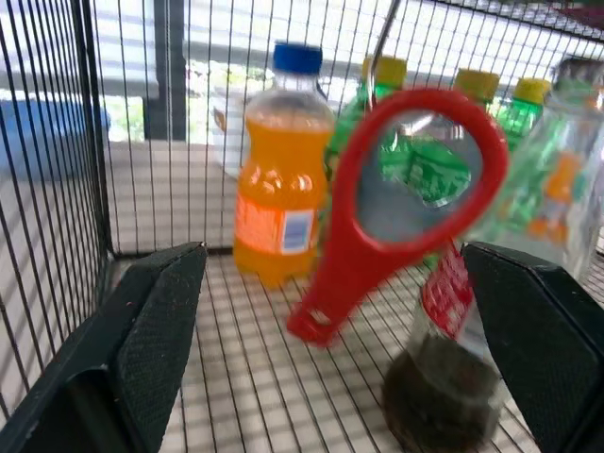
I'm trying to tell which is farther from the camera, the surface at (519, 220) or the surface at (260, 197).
In this photo, of the surface at (519, 220) and the surface at (260, 197), the more distant one is the surface at (260, 197).
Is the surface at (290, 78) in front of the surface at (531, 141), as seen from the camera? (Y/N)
N
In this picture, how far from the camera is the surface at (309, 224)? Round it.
The distance between the camera and the surface at (309, 224) comes out to 10 in.
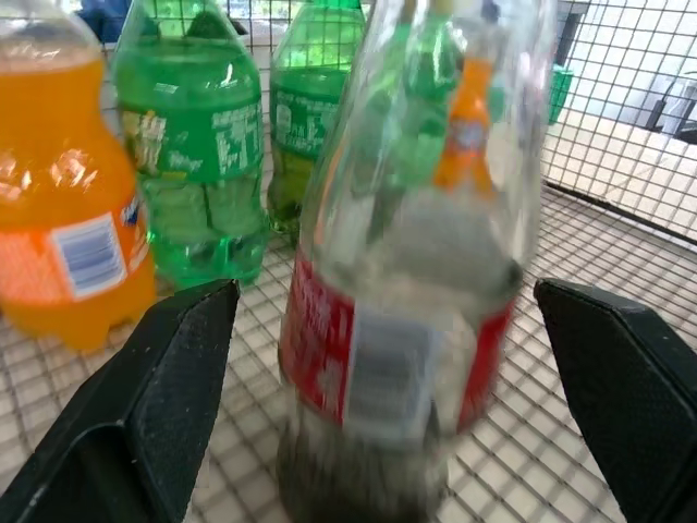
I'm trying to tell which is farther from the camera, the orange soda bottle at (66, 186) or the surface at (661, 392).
In this photo, of the orange soda bottle at (66, 186) and the surface at (661, 392), the more distant one is the orange soda bottle at (66, 186).
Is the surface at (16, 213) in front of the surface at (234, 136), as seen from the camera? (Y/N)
Y
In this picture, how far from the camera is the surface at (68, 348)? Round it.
The distance between the camera and the surface at (68, 348) comes out to 8 in.
